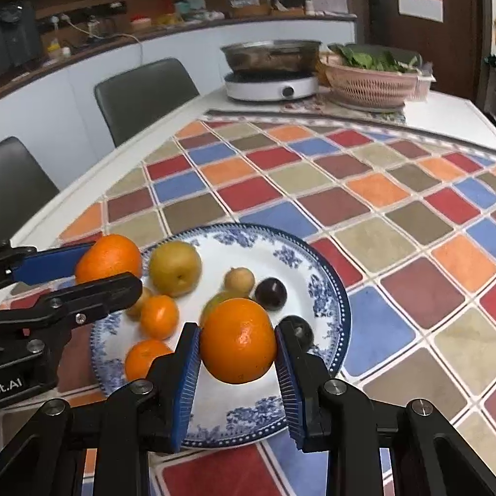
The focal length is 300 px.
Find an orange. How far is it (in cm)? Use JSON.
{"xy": [236, 335], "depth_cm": 10.5}
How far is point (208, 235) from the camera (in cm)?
30.8
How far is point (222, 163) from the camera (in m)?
0.450
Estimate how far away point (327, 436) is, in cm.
6.3
